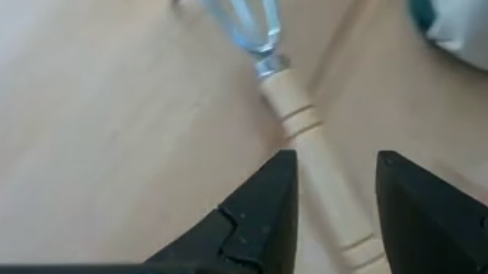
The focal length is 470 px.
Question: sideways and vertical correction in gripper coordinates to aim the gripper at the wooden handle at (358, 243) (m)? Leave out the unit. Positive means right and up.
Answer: 0.010, -0.047

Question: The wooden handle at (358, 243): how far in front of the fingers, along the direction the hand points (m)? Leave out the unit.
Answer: 0.033

